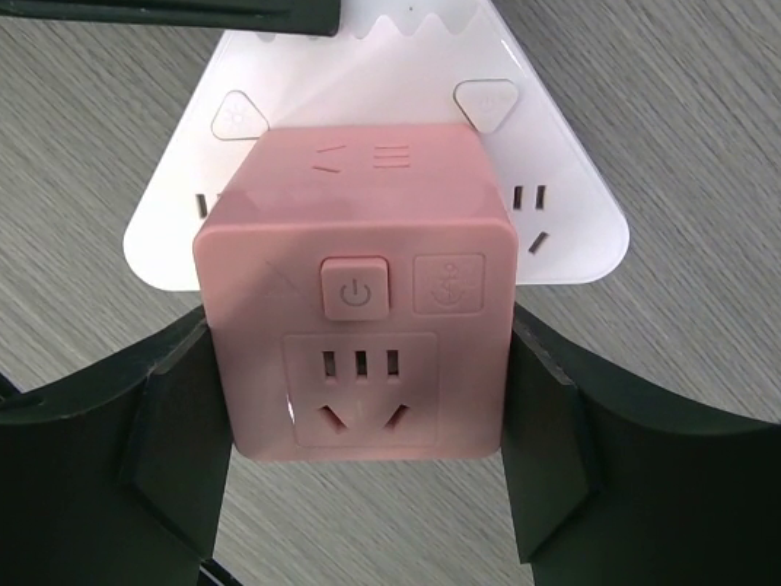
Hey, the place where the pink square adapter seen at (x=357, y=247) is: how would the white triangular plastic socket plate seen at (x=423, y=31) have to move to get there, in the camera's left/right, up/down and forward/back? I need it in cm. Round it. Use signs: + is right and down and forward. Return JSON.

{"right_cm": -2, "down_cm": 5, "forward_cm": -4}

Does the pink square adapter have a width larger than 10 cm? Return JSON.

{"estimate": false}

